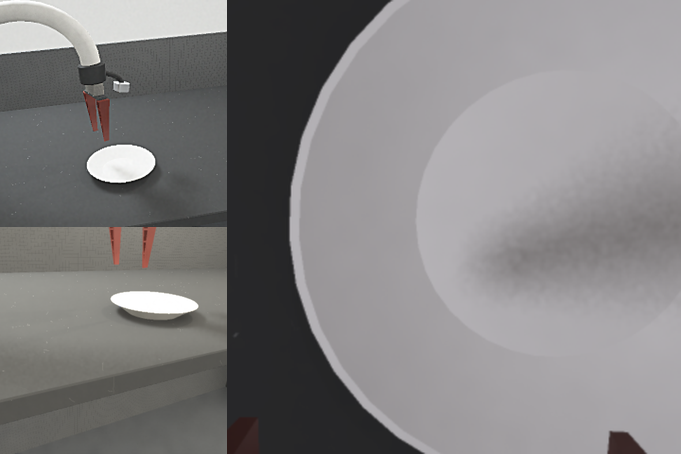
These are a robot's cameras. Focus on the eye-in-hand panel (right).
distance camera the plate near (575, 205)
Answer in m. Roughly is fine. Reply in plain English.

The plate near (575, 205) lies at roughly 0.20 m from the camera.

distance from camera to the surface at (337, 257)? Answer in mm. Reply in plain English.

The surface at (337, 257) sits 188 mm from the camera.

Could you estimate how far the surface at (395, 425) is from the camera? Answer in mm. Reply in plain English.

The surface at (395, 425) appears at a camera distance of 195 mm.

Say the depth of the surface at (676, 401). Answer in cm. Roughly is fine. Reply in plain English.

The surface at (676, 401) is at a depth of 21 cm.

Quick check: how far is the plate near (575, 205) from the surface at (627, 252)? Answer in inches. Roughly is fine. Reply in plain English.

The segment joining the plate near (575, 205) and the surface at (627, 252) has a length of 1 in.

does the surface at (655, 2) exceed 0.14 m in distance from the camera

Yes.

